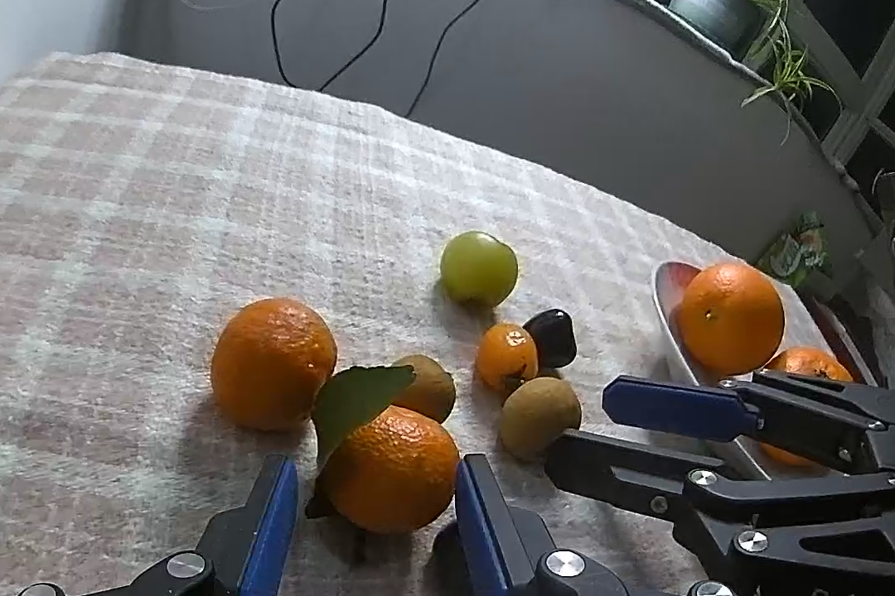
**If a text caption were centered exactly between the small orange fruit near (275,353) and the green fruit near (478,267), on which side of the caption would the small orange fruit near (275,353) be: right or left?
A: right B: left**
B: left

**Pulled directly away from the camera, would the green fruit near (478,267) lead the way ahead of the small orange fruit near (275,353)?
A: no B: yes**
B: yes

**Turned upside down by a half turn, would the image show the small orange fruit near (275,353) in its right half?
A: no B: yes**
B: yes

